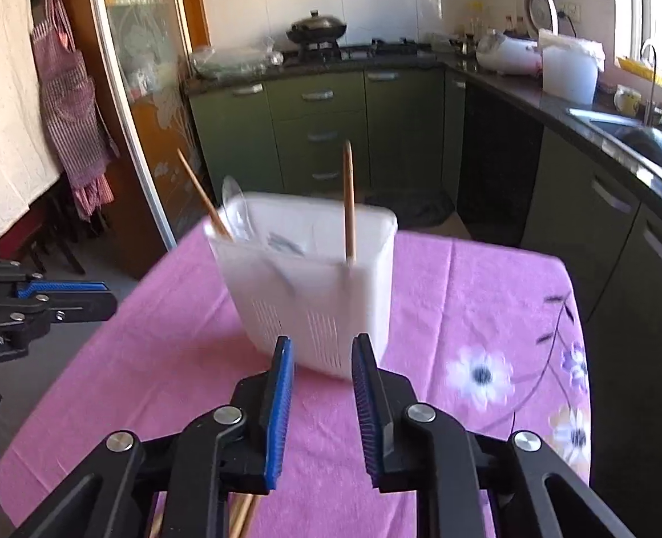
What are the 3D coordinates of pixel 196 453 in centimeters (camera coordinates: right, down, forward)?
(-2.9, 4.0, 6.4)

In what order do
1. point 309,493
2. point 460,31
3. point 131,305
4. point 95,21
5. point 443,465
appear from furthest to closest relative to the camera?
point 460,31, point 95,21, point 131,305, point 309,493, point 443,465

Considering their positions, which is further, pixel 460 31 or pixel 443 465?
pixel 460 31

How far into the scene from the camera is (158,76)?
1247mm

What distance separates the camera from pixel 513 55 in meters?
1.02

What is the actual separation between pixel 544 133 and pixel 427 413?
0.96m

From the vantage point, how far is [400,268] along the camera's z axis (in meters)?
0.44

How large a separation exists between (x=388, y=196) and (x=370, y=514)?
1815mm

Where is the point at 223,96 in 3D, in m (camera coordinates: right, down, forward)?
(-0.514, -0.832, 1.501)

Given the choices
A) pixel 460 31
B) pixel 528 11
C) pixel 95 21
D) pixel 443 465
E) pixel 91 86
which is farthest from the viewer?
pixel 460 31

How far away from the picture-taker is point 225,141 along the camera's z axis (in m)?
1.67

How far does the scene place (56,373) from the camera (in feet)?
3.80

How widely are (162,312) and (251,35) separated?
6.484 feet

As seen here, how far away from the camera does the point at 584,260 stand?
67.6 centimetres

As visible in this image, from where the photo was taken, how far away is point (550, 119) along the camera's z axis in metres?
0.71

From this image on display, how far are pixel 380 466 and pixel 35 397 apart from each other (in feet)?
5.58

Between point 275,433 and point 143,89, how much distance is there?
4.940 feet

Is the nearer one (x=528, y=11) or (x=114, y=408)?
(x=114, y=408)

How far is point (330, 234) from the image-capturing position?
28.2cm

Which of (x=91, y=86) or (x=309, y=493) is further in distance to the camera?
(x=91, y=86)

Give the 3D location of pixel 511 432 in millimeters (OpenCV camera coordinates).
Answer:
(163, 146, 262)

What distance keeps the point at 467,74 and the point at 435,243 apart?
1076 mm

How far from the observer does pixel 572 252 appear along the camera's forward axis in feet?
2.39
